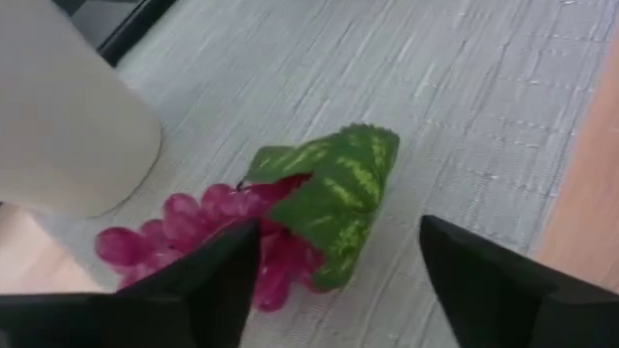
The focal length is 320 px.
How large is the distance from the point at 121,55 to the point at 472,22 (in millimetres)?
310

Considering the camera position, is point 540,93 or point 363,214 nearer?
point 363,214

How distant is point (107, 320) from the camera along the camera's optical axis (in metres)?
0.04

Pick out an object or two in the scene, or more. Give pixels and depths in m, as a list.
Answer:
- small watermelon wedge [331,196]: 0.114 m

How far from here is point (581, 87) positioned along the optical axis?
0.15 metres

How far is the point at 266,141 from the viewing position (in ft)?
0.66

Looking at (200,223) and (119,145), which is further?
(119,145)

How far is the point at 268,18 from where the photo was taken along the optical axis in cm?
26.4

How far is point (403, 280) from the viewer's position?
0.444 ft

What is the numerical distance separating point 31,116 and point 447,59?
217 millimetres

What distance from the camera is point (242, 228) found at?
0.10 m

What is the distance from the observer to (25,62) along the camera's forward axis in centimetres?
14.6

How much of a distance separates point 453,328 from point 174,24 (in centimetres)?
34.3

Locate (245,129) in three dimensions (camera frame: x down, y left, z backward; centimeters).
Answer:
(-2.9, 4.2, -21.1)

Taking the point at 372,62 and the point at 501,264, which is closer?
the point at 501,264

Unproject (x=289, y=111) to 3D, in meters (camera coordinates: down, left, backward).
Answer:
(-0.039, 0.013, -0.205)

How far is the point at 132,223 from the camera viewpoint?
0.21m

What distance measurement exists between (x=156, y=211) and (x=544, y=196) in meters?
0.21
